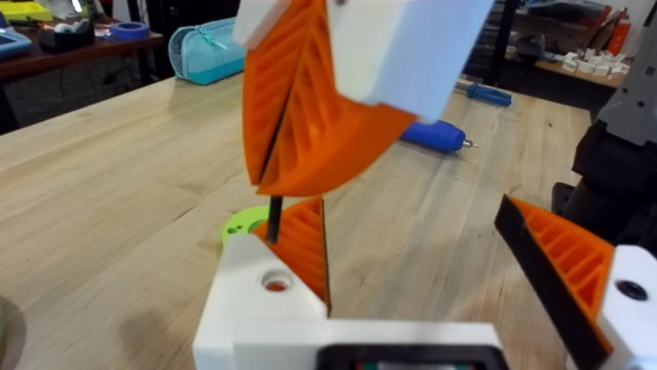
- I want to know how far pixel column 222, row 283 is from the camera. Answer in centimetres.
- 9.0 centimetres.
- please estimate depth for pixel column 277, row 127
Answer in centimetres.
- 11.3 centimetres.
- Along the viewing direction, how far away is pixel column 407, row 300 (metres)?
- 0.348 metres.
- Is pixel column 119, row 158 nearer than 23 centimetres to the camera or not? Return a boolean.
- False
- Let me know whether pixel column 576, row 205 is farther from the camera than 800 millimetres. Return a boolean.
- False
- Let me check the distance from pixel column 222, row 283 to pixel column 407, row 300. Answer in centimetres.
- 28.8 centimetres.
